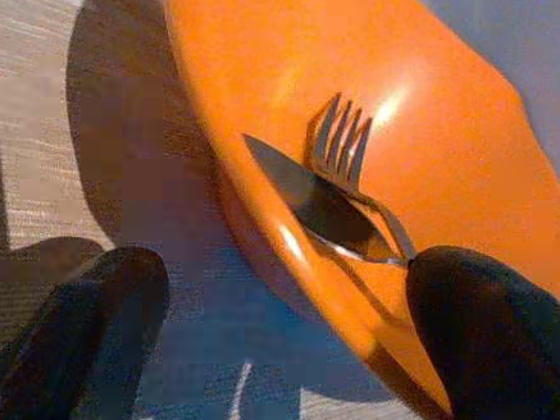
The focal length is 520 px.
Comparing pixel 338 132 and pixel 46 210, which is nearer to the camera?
pixel 46 210

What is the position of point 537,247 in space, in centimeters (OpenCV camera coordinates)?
(10.0, 1.5, 20.8)

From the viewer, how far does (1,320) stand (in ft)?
0.329

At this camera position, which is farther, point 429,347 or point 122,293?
point 429,347

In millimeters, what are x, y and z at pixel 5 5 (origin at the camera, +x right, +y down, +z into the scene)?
(-76, -56, 138)

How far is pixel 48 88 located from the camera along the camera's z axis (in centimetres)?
13.4

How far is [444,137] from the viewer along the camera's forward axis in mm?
224

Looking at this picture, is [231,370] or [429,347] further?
[231,370]

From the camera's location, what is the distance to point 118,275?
0.086m

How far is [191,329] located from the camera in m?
0.130

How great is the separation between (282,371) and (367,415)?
3.5cm

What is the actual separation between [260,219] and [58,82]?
8.9cm

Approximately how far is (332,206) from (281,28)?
71 mm

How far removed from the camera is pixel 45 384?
59 millimetres

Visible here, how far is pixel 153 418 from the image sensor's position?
0.113 metres

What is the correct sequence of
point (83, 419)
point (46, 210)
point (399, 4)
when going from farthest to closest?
point (399, 4), point (46, 210), point (83, 419)

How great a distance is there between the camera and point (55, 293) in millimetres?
76

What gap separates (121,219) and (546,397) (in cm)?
10.0

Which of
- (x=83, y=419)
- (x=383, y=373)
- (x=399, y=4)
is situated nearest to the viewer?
(x=83, y=419)

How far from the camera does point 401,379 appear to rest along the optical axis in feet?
0.281

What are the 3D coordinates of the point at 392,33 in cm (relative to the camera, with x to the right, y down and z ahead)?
(4.4, -7.0, 20.9)

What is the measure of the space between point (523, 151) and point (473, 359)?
0.556 feet

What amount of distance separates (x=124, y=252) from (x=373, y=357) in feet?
0.164
